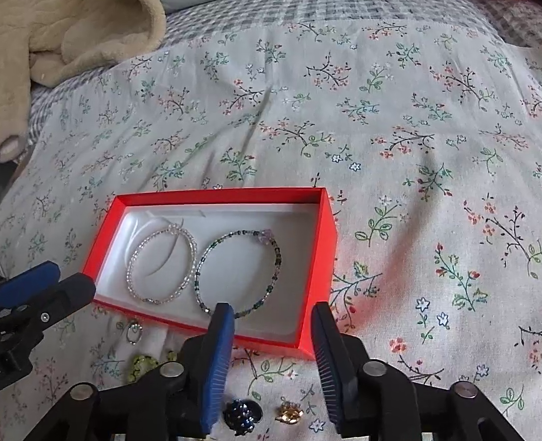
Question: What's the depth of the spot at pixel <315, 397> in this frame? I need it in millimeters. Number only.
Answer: 167

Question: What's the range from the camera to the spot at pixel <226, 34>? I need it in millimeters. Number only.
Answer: 384

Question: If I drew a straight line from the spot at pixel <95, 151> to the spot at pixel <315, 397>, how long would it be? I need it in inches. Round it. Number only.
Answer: 17

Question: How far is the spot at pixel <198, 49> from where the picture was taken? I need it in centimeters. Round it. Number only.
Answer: 39

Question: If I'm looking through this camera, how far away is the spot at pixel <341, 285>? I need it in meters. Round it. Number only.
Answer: 0.20

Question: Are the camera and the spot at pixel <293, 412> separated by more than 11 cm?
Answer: Yes

